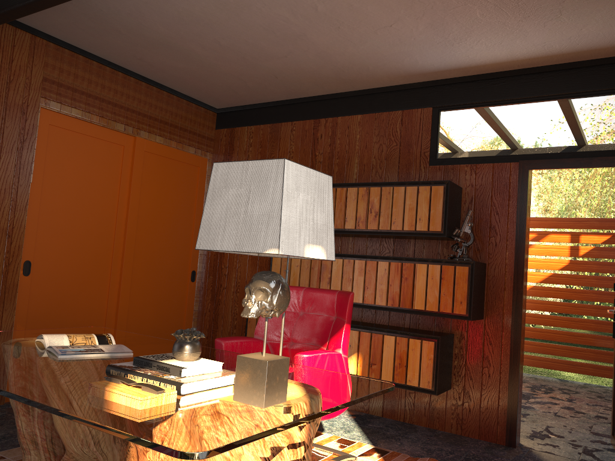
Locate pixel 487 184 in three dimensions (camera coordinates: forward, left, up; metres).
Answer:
(3.79, -1.28, 0.33)

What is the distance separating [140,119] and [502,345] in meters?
3.34

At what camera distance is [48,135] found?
3.87 m

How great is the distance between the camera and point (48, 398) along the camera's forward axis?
1.51m

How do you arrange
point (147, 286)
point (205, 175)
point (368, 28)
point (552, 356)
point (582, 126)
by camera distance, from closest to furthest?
point (368, 28) < point (582, 126) < point (147, 286) < point (205, 175) < point (552, 356)

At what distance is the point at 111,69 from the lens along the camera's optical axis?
13.9 ft

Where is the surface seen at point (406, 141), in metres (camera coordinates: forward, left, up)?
(4.16, -0.77, 0.70)

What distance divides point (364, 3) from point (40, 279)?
2.90 m

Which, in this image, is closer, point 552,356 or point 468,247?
point 468,247

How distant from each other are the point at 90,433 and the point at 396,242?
264 centimetres

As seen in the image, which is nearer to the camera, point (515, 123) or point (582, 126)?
point (582, 126)

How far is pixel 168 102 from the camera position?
4745 mm

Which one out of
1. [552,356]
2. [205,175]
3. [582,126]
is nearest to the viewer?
[582,126]

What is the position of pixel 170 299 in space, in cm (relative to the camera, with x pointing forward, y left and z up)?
(485, 125, -63)

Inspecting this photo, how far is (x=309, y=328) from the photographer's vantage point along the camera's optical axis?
3.20 m

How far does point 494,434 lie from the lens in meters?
3.59

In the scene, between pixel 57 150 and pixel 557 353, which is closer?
pixel 57 150

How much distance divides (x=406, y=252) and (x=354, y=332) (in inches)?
29.0

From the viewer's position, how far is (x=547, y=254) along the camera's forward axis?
6.52m

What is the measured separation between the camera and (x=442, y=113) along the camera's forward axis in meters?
4.05

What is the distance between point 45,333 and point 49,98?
6.25 ft

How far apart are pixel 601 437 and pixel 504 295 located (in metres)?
1.39

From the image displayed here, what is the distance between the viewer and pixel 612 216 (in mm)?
9743
